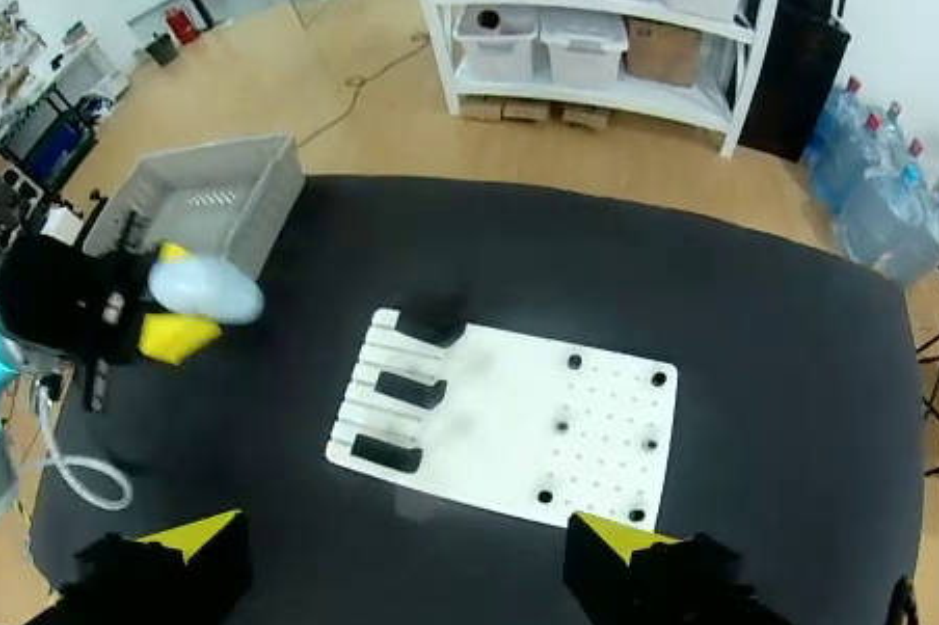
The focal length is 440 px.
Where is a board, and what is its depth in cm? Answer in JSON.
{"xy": [503, 428], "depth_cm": 36.8}
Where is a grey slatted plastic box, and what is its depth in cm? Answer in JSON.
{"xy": [212, 200], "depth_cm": 58.7}
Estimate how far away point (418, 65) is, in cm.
182.8
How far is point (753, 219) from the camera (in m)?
1.174
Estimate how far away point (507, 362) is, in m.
0.389
